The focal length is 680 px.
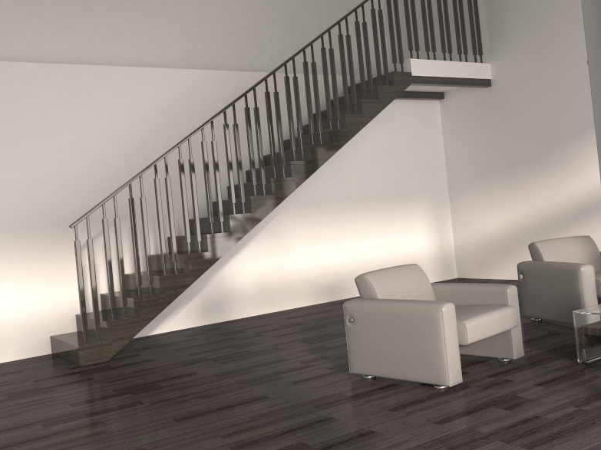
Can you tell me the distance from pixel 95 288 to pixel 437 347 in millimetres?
3358

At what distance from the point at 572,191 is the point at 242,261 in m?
4.20

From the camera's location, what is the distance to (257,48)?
380 inches

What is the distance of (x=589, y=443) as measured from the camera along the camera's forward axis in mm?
3180

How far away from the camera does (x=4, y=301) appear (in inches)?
263

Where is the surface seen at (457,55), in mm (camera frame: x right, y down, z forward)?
(2283, -2463, 9849)

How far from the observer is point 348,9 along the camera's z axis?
10616mm

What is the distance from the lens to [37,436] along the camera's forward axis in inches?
160

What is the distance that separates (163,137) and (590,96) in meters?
5.12

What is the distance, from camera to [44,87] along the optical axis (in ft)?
22.9

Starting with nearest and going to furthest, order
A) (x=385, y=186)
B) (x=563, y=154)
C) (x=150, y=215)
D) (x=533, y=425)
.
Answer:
(x=533, y=425)
(x=150, y=215)
(x=563, y=154)
(x=385, y=186)

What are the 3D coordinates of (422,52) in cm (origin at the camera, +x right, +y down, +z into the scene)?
(188, -266, 1042)

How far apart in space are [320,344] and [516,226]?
14.3ft

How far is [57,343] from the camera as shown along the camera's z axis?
6.70 metres

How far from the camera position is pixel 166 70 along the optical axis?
7.75m

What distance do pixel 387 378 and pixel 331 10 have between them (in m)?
7.21

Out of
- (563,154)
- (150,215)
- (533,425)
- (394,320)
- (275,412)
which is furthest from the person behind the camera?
(563,154)

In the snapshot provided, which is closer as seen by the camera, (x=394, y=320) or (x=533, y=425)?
(x=533, y=425)

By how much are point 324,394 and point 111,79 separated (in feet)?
15.0

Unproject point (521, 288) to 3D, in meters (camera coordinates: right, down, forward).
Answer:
(2.04, 0.58, 6.35)

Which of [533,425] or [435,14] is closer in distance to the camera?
[533,425]

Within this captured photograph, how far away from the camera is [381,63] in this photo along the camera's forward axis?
10958 millimetres
